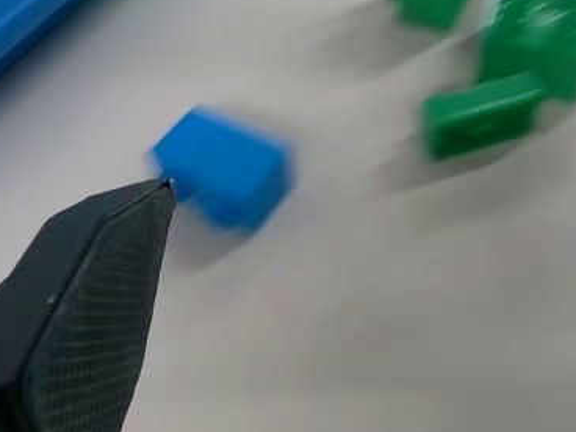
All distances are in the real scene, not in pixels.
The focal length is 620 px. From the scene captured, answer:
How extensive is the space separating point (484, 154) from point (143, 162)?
0.304ft

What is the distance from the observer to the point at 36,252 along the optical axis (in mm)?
73

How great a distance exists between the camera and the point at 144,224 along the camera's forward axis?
0.089 meters

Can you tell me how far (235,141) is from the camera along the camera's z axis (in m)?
0.161

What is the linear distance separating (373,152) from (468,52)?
51 millimetres

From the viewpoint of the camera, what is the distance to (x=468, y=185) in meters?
0.152

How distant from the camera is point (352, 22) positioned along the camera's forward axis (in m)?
0.198

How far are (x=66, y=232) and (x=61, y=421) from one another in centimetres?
2.1

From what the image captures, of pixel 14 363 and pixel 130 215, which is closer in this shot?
pixel 14 363

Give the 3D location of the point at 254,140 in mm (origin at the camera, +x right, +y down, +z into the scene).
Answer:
(-8, -20, 161)

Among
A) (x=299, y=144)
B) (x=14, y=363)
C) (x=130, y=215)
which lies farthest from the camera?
(x=299, y=144)

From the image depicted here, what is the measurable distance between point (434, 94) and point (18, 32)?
12.2cm

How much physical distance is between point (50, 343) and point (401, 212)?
102 mm

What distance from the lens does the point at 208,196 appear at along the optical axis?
157 millimetres

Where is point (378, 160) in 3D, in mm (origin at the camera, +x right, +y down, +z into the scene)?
(24, -15, 162)

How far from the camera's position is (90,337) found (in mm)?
71

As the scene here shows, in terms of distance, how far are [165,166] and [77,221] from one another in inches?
3.39

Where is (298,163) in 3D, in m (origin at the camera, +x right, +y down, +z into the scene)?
(0.003, -0.014, 0.166)

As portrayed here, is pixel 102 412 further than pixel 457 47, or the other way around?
pixel 457 47

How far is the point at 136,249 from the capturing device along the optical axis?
86mm

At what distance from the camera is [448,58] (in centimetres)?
18.2

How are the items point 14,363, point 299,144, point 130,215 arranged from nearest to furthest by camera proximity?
point 14,363, point 130,215, point 299,144

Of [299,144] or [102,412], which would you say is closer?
[102,412]
